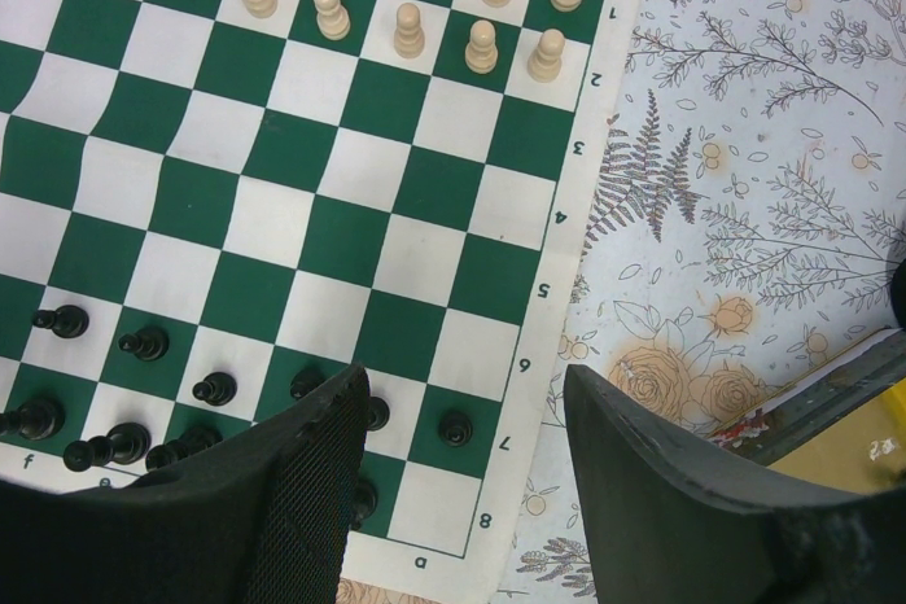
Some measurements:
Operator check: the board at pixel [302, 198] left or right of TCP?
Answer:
Left
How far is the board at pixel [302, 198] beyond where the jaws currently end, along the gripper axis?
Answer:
13.2 centimetres
